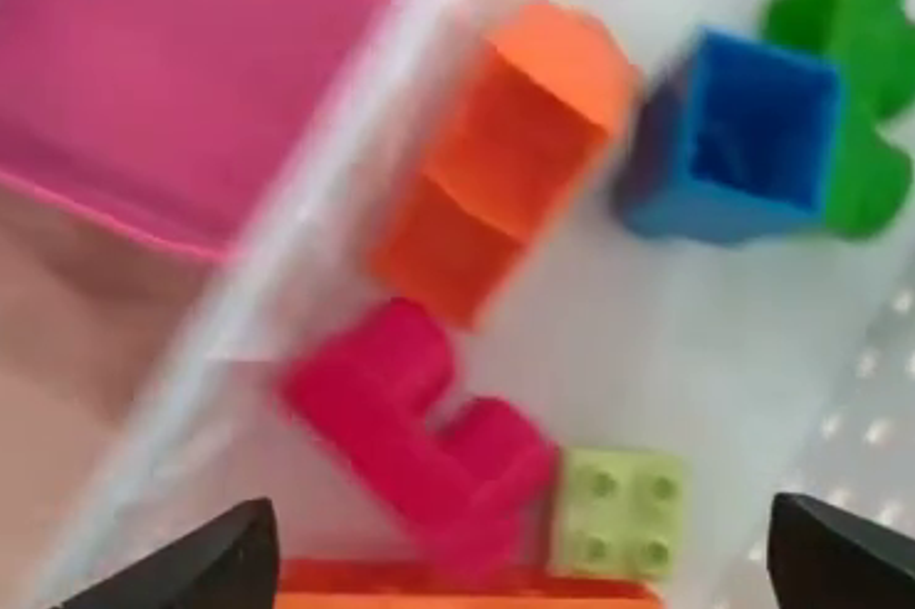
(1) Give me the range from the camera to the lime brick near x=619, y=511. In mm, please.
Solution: 207 mm.
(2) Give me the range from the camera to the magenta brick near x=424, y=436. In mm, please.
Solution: 185 mm.
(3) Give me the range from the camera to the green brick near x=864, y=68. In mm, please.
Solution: 187 mm.
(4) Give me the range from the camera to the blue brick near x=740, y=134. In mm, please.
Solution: 188 mm.
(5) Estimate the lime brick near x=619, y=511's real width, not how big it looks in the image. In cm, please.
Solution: roughly 3.4 cm
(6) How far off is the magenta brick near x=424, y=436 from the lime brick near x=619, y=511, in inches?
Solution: Approximately 2.2 in.
